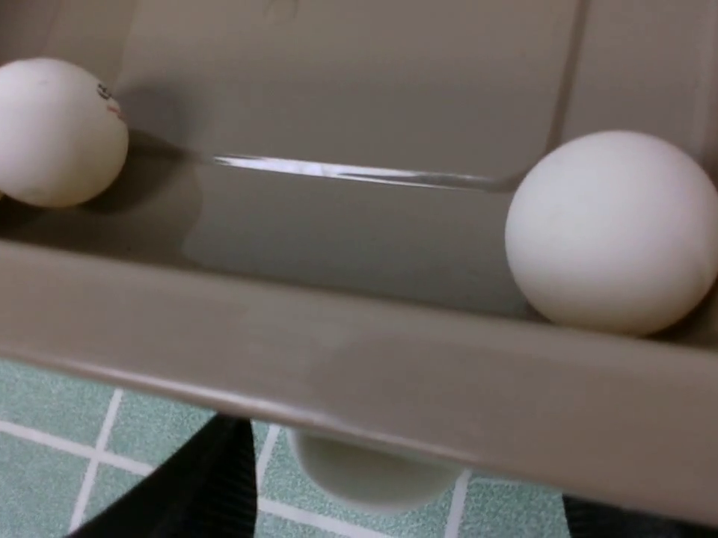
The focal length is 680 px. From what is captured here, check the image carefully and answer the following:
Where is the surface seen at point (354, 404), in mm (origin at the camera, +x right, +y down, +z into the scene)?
(0, 16, 79)

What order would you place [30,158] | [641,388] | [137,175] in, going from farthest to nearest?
[137,175]
[30,158]
[641,388]

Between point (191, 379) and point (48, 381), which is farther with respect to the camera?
point (48, 381)

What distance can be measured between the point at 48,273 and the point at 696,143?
140 millimetres

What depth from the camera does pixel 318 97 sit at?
195mm

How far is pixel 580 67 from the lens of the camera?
0.173 metres

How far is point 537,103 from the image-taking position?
0.568ft

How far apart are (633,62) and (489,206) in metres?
0.051

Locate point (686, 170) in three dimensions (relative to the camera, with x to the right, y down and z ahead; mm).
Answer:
(60, -18, 123)

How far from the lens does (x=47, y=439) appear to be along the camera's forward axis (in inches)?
7.97

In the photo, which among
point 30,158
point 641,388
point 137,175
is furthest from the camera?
point 137,175

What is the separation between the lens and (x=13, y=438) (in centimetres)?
20.6

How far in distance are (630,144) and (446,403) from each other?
75 millimetres

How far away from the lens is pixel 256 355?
0.278ft

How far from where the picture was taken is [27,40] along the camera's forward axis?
23.8 centimetres

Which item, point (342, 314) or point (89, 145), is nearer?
point (342, 314)

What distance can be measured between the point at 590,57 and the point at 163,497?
0.479 feet

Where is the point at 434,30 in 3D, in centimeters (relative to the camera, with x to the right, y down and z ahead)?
(2.1, -6.7, 19.0)

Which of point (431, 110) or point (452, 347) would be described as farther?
point (431, 110)

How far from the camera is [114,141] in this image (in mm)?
185

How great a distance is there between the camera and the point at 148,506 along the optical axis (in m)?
0.085

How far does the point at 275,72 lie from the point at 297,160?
3.2cm

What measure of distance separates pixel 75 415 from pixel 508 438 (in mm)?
164
